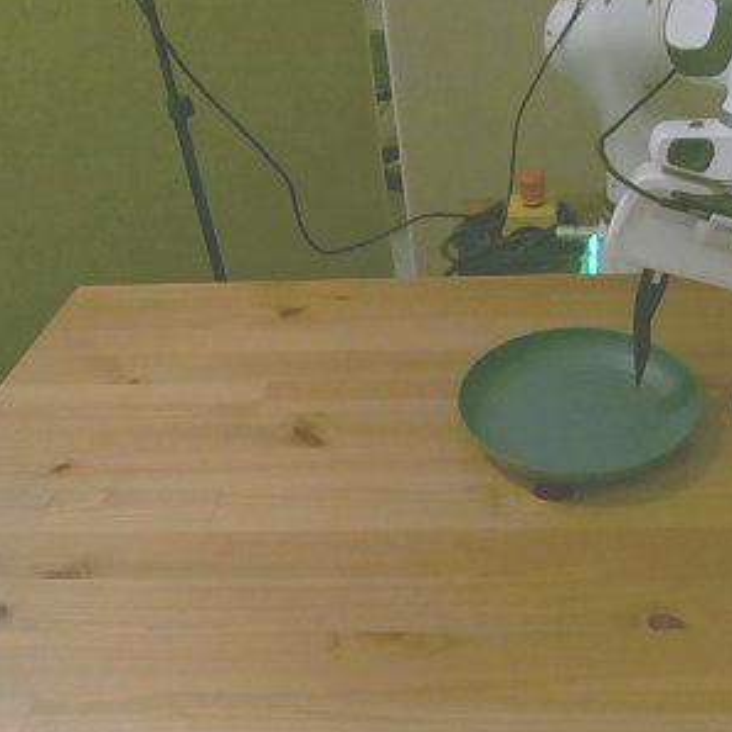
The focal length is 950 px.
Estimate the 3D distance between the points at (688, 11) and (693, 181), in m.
0.13
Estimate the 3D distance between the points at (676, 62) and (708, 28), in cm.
4.7
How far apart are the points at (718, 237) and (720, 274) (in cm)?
2.8
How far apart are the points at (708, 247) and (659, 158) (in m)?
0.08
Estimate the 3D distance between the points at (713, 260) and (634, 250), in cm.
5.8
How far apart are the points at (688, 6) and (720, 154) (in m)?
0.12
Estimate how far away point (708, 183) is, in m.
0.67
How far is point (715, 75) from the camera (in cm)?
67.8
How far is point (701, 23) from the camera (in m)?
0.67
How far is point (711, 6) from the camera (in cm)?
66.4
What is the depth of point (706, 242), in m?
0.70
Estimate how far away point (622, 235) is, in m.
0.71
